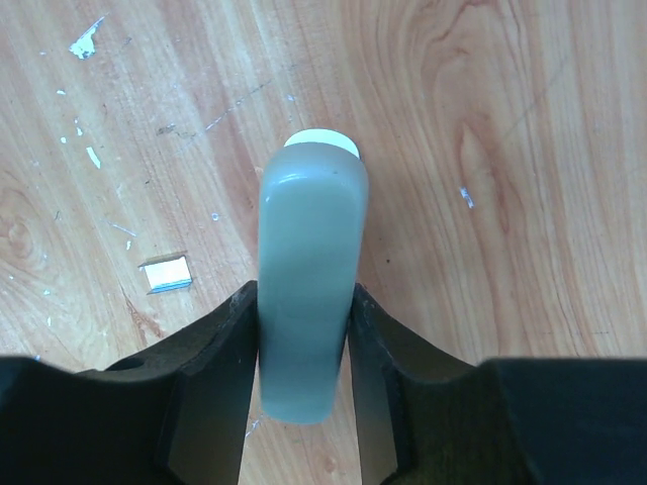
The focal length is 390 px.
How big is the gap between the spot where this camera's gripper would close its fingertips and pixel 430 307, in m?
0.06

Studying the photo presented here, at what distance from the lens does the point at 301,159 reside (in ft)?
0.33

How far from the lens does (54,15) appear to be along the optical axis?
14.6cm

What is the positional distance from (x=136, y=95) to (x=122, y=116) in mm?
10

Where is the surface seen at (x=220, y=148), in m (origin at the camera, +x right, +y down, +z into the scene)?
(-0.040, -0.037, 0.157)

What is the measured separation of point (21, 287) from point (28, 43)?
0.10m

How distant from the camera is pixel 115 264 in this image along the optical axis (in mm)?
170

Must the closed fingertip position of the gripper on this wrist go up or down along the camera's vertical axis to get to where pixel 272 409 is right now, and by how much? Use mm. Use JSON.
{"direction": "down", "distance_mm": 42}

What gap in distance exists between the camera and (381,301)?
171 millimetres

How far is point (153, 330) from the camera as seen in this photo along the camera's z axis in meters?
0.18

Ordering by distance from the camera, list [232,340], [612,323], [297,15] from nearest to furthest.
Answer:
1. [232,340]
2. [297,15]
3. [612,323]

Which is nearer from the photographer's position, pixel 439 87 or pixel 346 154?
pixel 346 154

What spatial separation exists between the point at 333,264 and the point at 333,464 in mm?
132

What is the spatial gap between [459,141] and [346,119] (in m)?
0.04

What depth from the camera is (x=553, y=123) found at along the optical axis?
15.1 centimetres

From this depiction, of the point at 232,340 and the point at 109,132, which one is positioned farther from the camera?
the point at 109,132

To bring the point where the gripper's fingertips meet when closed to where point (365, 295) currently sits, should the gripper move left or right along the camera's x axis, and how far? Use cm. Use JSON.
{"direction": "right", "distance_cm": 2.1}

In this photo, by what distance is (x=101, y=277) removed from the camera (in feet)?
0.56

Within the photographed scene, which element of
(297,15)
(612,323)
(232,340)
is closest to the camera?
(232,340)

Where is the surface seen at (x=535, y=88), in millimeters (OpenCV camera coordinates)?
(82, -58, 148)

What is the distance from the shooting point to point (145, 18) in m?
0.15

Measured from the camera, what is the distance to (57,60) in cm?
15.0

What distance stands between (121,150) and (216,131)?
0.04m

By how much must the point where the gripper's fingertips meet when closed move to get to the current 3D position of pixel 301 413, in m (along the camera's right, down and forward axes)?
(0.000, 0.044, -0.007)

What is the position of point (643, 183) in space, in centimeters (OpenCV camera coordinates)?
(12.9, -2.3, 15.6)

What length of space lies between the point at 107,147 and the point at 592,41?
0.625ft
